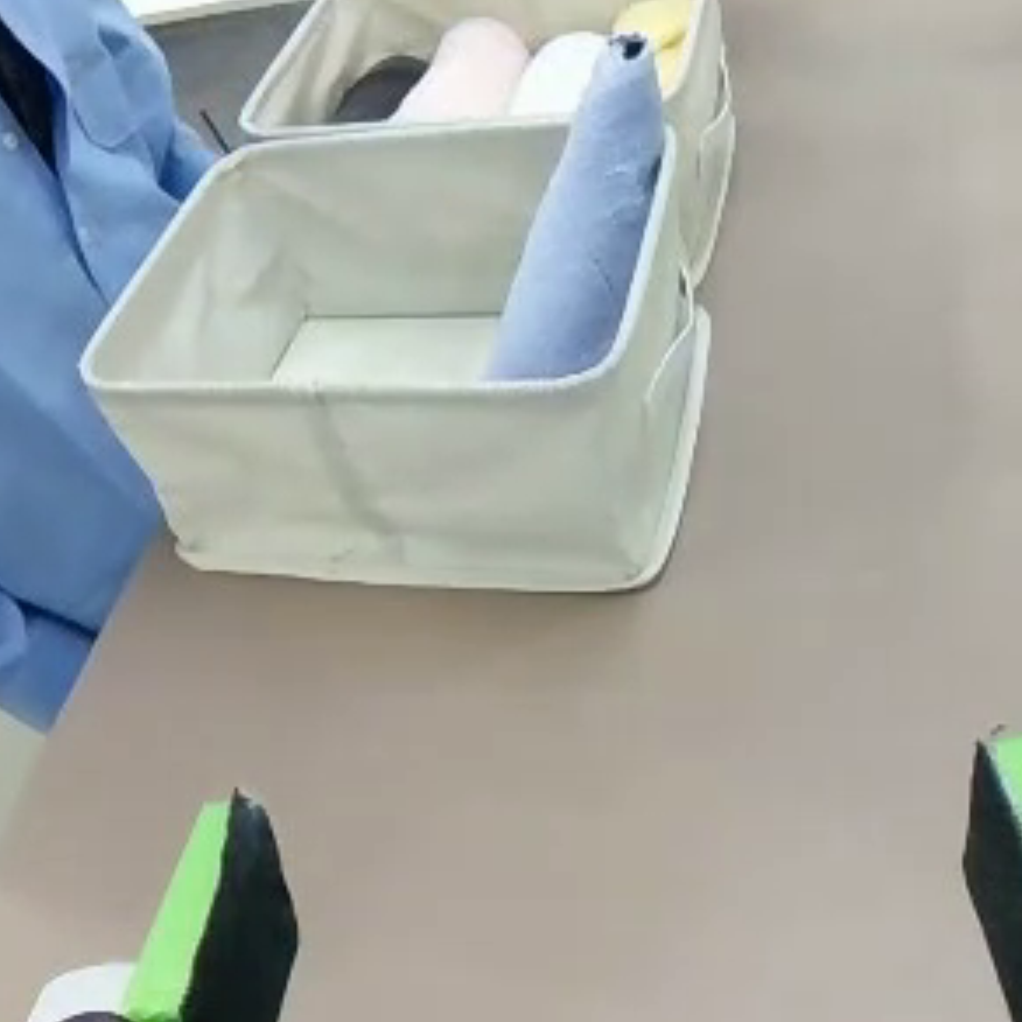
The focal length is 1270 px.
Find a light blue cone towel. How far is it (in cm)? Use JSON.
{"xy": [582, 215], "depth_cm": 62.9}
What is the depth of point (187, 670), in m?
0.65
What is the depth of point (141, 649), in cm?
66.6
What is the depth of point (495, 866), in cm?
53.4
